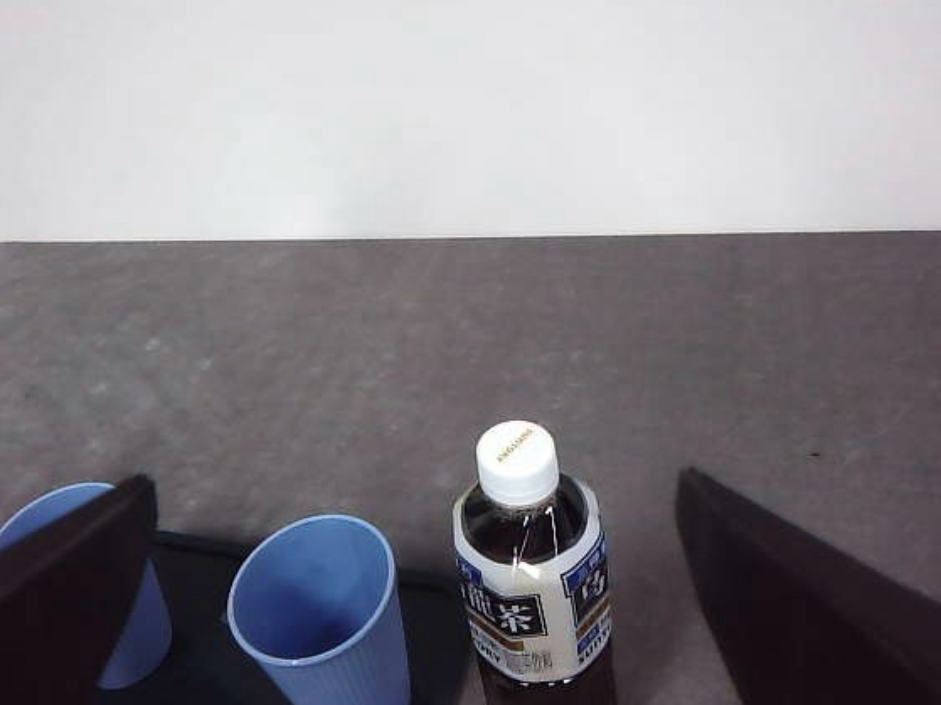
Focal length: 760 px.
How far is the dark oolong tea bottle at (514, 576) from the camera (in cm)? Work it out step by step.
True size ≈ 6.1 cm
Opposite edges: (458, 584), (608, 563)
Size in pixels = √((608 − 458)² + (584 − 563)²) = 151 px
Distance = focal length × true size ÷ size in pixels = 760 × 6.1 ÷ 151 = 30.7 cm
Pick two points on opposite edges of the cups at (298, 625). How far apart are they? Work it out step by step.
True size ≈ 8.1 cm
Opposite edges: (229, 634), (401, 612)
Size in pixels = √((401 − 229)² + (634 − 612)²) = 173 px
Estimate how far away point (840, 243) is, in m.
0.692
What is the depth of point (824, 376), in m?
0.567
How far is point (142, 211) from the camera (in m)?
0.909
